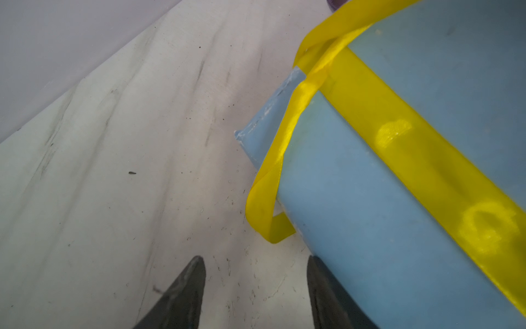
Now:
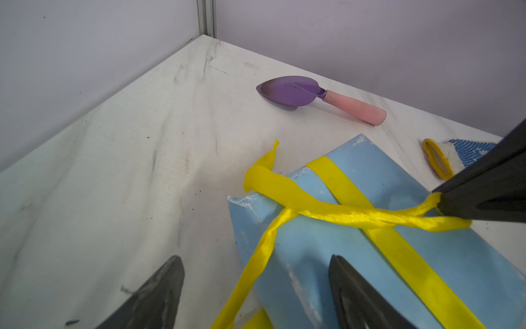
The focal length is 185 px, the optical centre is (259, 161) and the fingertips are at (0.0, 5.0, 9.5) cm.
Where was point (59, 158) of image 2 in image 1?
[135, 58]
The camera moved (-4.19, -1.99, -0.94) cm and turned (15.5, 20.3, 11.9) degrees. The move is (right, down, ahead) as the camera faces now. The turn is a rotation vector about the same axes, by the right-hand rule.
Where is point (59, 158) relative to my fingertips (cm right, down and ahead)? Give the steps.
In image 1: (135, 58)
Lens distortion: small
Without the rotation = (135, 58) rotated by (-15.5, -20.3, -11.9) degrees = (7, 131)
Parallax in x = 7 − 59 = -52 px
Pixels from centre = 7 − 259 = -252 px
Depth = (focal length × move right − pixels from centre × move ahead) / parallax = (185 × (-4.19) − (-252) × (-0.94)) / (-52) = (-775.15 − 236.88) / (-52) = -1012.03 / (-52) = 19.5 cm
Right of the camera = (x − centre x) × depth / focal length = (59 − 259) × 19.5 / 185 = -21.1 cm
Down from the camera = (y − centre y) × depth / focal length = (158 − 161) × 19.5 / 185 = -0.3 cm
From the fingertips = (right, down, depth) − fingertips = (-21.1, -0.3, 19.5) − (0.0, 5.0, 9.5) = (-21.1, -5.3, 10.0) cm
Between the fingers? no
